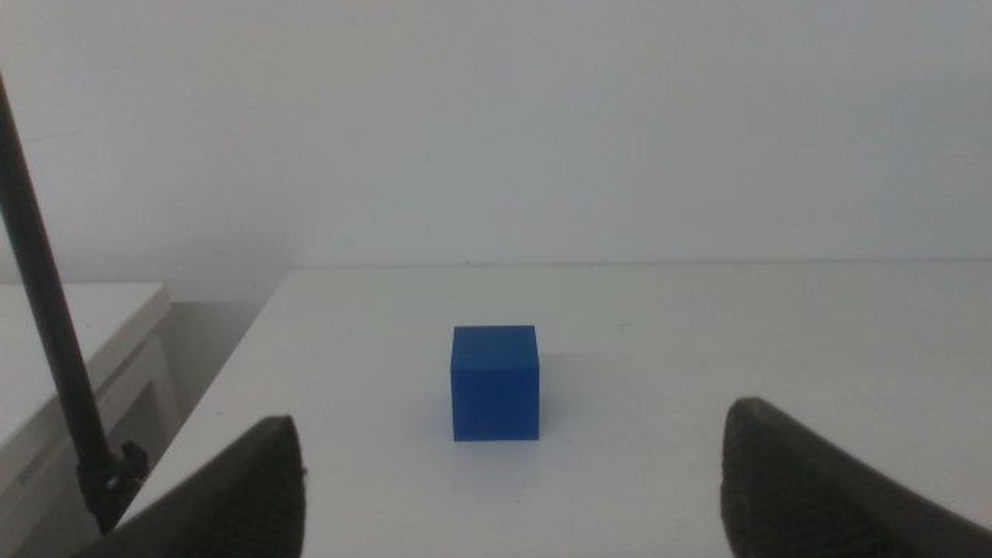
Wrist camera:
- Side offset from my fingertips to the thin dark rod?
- Left by 27.1 cm
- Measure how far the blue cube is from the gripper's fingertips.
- About 29.8 cm
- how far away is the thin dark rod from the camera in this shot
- About 39.9 cm
